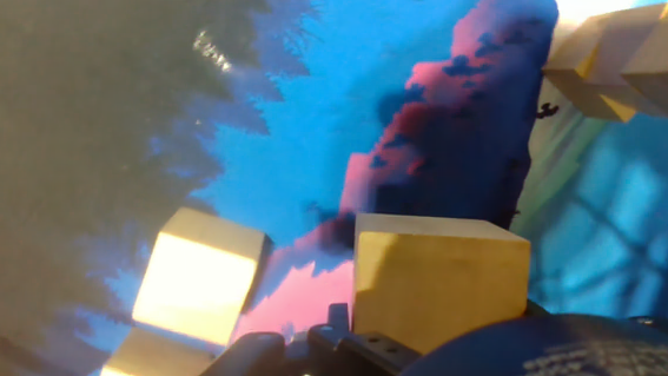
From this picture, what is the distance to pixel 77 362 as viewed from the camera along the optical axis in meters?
0.390

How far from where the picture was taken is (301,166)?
371mm

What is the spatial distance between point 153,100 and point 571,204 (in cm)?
30.5

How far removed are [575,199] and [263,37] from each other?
0.825 feet

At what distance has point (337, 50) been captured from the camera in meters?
0.356

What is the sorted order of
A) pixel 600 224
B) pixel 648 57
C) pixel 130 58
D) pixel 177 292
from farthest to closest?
pixel 600 224, pixel 130 58, pixel 177 292, pixel 648 57

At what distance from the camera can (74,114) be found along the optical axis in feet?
1.157

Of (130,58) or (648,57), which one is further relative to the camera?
(130,58)

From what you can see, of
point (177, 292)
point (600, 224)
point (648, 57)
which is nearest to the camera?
point (648, 57)

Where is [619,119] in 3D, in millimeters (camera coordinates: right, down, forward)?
(180, -43, 338)

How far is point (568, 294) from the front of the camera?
16.04 inches

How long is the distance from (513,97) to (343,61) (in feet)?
0.398

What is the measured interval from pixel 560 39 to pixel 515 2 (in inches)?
1.60

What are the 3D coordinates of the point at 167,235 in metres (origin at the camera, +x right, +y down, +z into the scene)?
(-0.099, 0.028, 0.317)

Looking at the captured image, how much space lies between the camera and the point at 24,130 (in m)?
0.352

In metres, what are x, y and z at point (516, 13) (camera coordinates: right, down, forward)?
(0.123, -0.118, 0.360)

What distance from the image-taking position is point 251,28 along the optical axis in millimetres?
350

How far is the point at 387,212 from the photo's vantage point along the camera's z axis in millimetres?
382

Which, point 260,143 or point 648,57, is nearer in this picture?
point 648,57

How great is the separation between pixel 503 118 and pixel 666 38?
129 mm

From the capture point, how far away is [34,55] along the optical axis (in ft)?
1.125

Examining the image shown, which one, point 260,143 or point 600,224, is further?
point 600,224

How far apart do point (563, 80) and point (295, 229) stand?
207mm
